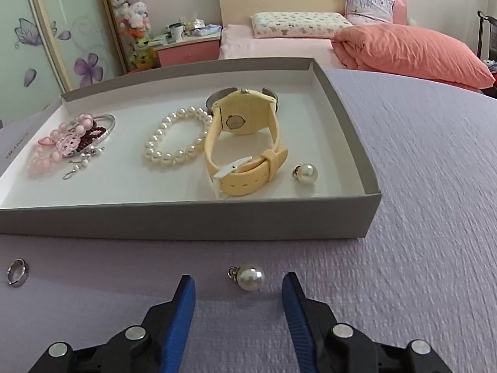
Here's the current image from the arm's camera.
Would it be a mistake to say the pearl earring at pixel (248, 275) is farther from the camera than the yellow watch at pixel (243, 112)? yes
Which would a tape measure from the camera show a bigger reading for, the yellow watch at pixel (243, 112) or the pearl earring at pixel (248, 275)? the yellow watch
